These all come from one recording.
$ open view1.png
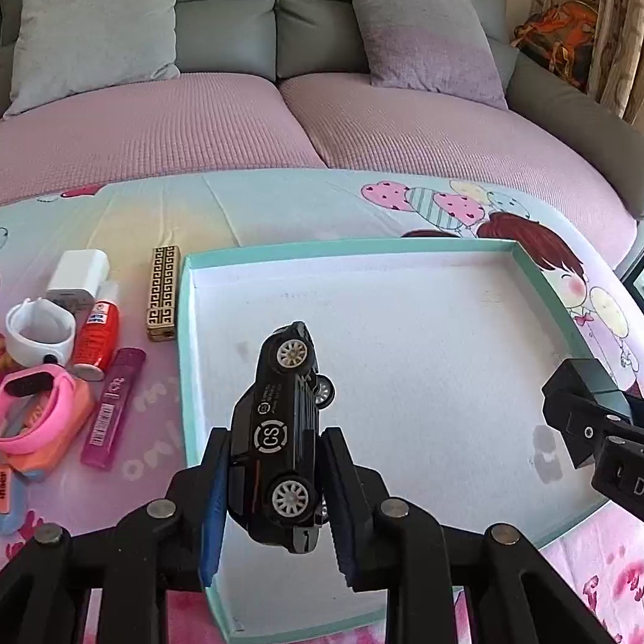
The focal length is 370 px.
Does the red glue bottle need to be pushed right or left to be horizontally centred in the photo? Right
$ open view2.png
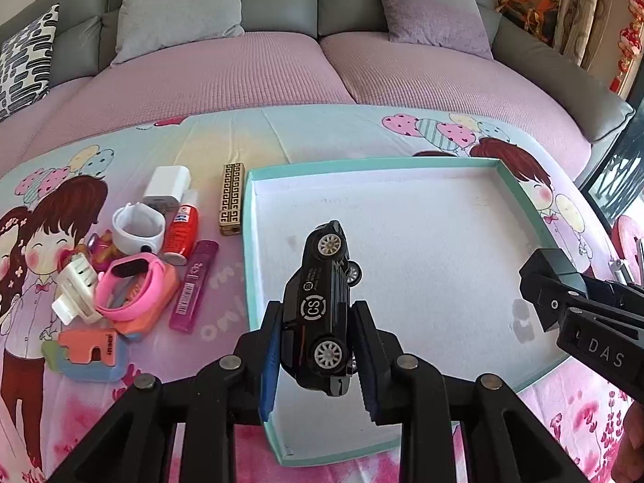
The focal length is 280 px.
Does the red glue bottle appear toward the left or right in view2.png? Left
